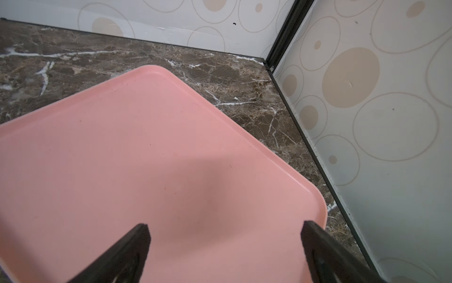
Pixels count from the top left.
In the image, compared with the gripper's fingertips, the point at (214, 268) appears lower.
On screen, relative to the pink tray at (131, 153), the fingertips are lower.
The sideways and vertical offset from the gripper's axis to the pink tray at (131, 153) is 4.9 inches left and 0.9 inches down.
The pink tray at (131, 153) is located 6.8 inches from the end effector's fingertips.
